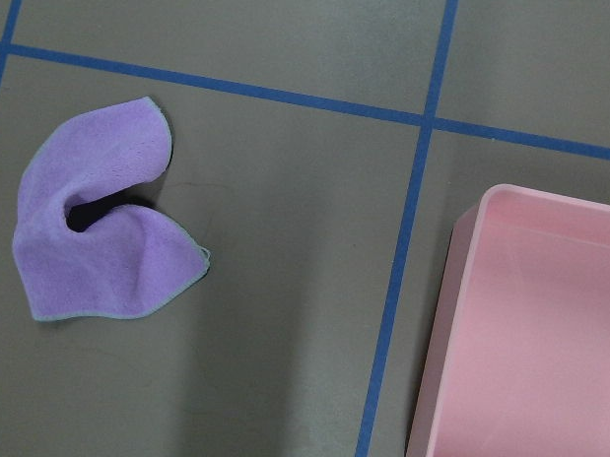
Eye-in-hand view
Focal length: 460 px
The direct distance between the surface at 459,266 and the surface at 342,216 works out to 11.8cm.
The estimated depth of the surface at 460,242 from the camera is 33.0cm.
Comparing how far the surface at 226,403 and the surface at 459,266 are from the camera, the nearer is the surface at 459,266.
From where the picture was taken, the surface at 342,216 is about 39.6cm away.
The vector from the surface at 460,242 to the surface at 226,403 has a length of 23.7cm.
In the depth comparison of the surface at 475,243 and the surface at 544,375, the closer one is the surface at 475,243.
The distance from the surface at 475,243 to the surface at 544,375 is 16.5cm.
